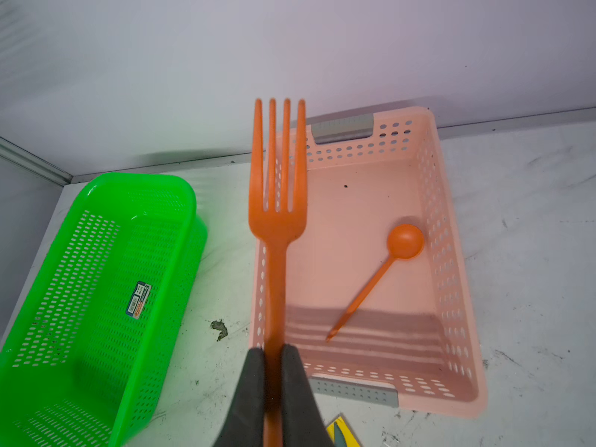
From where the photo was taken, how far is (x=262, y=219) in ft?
0.312

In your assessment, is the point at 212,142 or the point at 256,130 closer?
the point at 256,130

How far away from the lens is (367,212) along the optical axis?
37.2 centimetres

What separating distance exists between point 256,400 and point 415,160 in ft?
1.216

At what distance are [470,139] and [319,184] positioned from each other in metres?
0.213

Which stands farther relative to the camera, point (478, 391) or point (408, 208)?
point (408, 208)

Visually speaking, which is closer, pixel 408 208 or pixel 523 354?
pixel 523 354

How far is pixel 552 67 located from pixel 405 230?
0.775 ft

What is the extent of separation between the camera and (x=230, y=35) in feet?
0.955

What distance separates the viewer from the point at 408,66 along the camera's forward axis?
0.321 metres

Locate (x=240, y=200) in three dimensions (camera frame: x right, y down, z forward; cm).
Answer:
(-10.3, -3.8, 43.5)

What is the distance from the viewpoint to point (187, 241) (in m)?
0.324

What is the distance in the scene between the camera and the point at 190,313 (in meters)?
0.387

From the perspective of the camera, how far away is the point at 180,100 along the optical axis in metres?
0.380

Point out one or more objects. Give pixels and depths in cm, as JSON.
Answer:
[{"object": "pink basket", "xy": [446, 270], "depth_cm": 28.1}]

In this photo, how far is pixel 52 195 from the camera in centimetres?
58.7

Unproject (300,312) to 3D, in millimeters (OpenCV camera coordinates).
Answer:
(2, 113, 347)

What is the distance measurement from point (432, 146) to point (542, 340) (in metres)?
0.217
